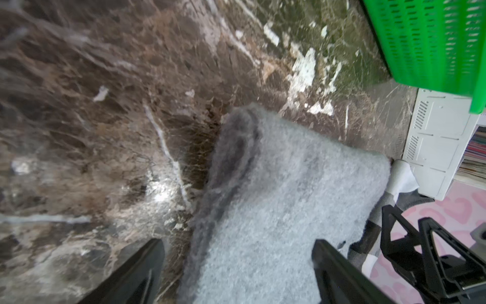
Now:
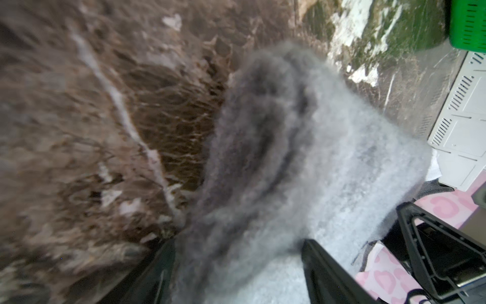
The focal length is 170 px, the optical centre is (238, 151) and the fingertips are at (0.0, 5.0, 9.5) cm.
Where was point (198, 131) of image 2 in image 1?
[202, 150]
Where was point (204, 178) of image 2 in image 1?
[208, 179]
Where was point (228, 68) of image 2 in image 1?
[220, 113]
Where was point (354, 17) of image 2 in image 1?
[303, 74]
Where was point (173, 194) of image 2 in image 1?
[186, 190]
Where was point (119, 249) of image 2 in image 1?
[151, 227]
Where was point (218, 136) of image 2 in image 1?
[217, 152]
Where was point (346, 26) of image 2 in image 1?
[298, 80]
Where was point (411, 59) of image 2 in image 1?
[361, 94]
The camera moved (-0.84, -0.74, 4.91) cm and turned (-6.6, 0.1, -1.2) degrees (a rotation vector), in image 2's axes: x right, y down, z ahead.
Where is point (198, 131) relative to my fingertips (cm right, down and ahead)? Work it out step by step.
Same point in image 1: (202, 150)
Lens distortion: small
With the camera's turn undone = (202, 150) rotated by (6.6, -0.1, 1.2) degrees = (202, 130)
Shift in x = 202 - 198 = 4 px, too small to triangulate
Depth by eye: about 7.8 cm
Right of the camera = (x - centre x) * depth / focal length = (198 - 238) * 7.8 / 170 = -1.8 cm
Down from the camera = (y - centre y) * depth / focal length = (131 - 151) * 7.8 / 170 = -0.9 cm
From the fingertips = (right, down, depth) - fingertips = (-1.8, -0.9, 7.8) - (0.0, 5.0, 9.5) = (-1.8, -5.9, -1.7) cm
Between the fingers? no
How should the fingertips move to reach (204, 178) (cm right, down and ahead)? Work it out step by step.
Same point in image 1: (208, 179)
Lens distortion: small
With the camera's turn undone = (208, 179) rotated by (6.6, -0.1, 1.2) degrees = (208, 159)
Shift in y = 159 - 178 = -19 px
Pixels from centre = 159 - 151 = 8 px
Depth = (focal length * move down - pixels from centre * move ahead) / shift = (170 * (-0.74) - 8 * 4.91) / (-19) = (-125.8 - 39.28) / (-19) = -165.08 / (-19) = 8.7 cm
Right of the camera = (x - centre x) * depth / focal length = (204 - 238) * 8.7 / 170 = -1.7 cm
Down from the camera = (y - centre y) * depth / focal length = (178 - 151) * 8.7 / 170 = 1.4 cm
From the fingertips = (right, down, depth) - fingertips = (-1.7, 1.4, 8.7) - (0.0, 5.0, 9.5) = (-1.7, -3.6, -0.8) cm
Between the fingers? no
